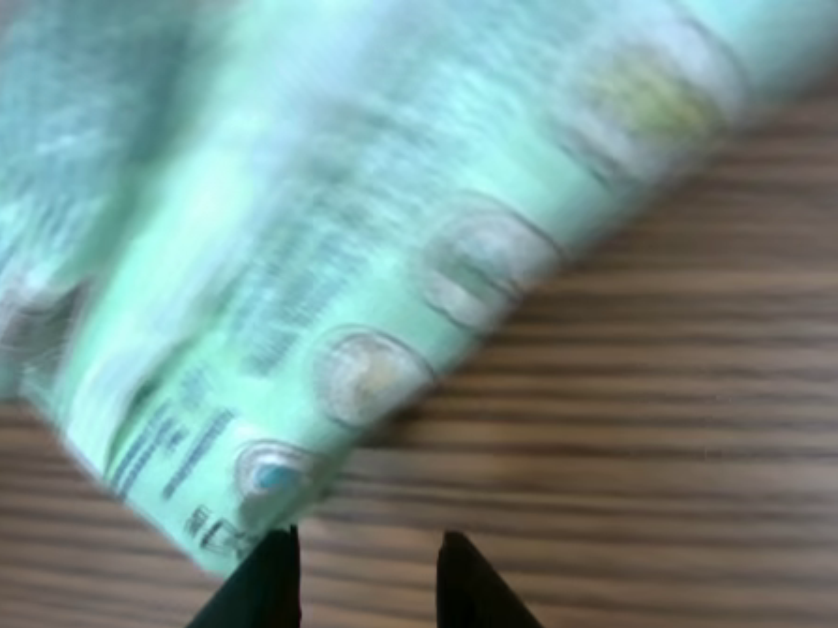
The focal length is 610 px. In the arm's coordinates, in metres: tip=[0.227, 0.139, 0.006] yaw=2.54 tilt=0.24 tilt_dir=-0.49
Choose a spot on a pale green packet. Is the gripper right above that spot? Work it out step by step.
Pale green packet: at (437, 134)
Where the gripper would land: (392, 479)
Error right in the image ≈ 0.006 m
Error up in the image ≈ 0.062 m
Image right, in the arm's axes = (cos(yaw), sin(yaw)) = (cos(2.54), sin(2.54)) = (-0.824, 0.566)
Image up, in the arm's axes = (-sin(yaw), cos(yaw)) = (-0.566, -0.824)
Move = error right × image right + error up × image up = 0.006 × (-0.824, 0.566) + 0.062 × (-0.566, -0.824) = (-0.040, -0.048) m
Target = tip + move = (0.227, 0.139) + (-0.040, -0.048) = (0.187, 0.091) m
Distance to move = √((-0.040)² + (-0.048)²) = 0.062 m
Lined up (within 0.02 m)? 0.062 ≥ 0.02, so no
